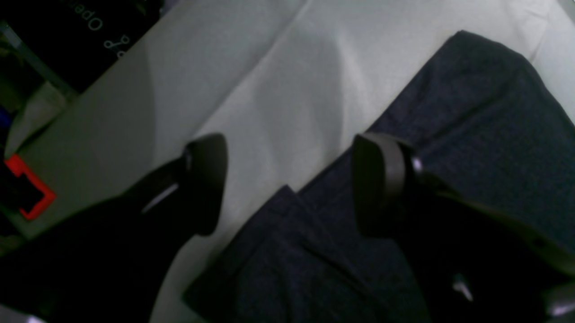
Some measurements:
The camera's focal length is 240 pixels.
**Question:** Tell me the distance from the viewpoint to the spot at (242, 216). Give it in centimetres.
**Answer:** 22.5 cm.

**Question:** What's the distance to the spot at (387, 252) from the camera position, in centimetres?
**Answer:** 23.1 cm.

**Question:** Order the spot at (193, 167) and the spot at (339, 185) by distance to the camera: which is closest?
**Answer:** The spot at (193, 167).

**Question:** Measure how far the spot at (242, 216) and the spot at (339, 185) are from each other. Give it in centimetres.
**Answer:** 9.7 cm.

**Question:** What's the z-distance of the spot at (257, 94) from the camera, in centimetres?
**Answer:** 24.2 cm.

**Question:** Depth of the spot at (231, 238) from the viewer, in centimetres?
**Answer:** 22.1 cm.

**Question:** Determine the distance from the spot at (231, 238) to the spot at (193, 167). Give it in centimetres.
**Answer:** 15.6 cm.

**Question:** Estimate how far from the lens the spot at (126, 74) is. Give it in centimetres.
**Answer:** 23.0 cm.

